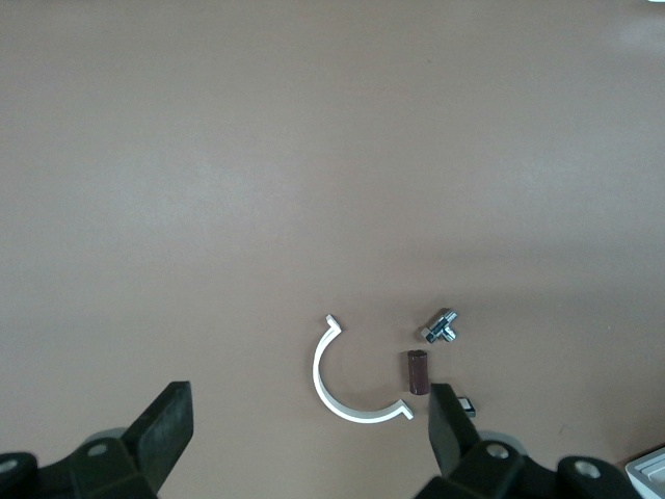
1. Along the viewing direction, how far away is the surface at (565, 398)?
62.5 centimetres.
2. Now find how far the surface at (565, 398) is from the surface at (248, 90).
67.3 centimetres.
3. Where along the depth axis is the surface at (510, 338), counting from the camera?
61.7 centimetres.
4. how far is it the surface at (302, 291) to the surface at (510, 338)
32.7 centimetres.
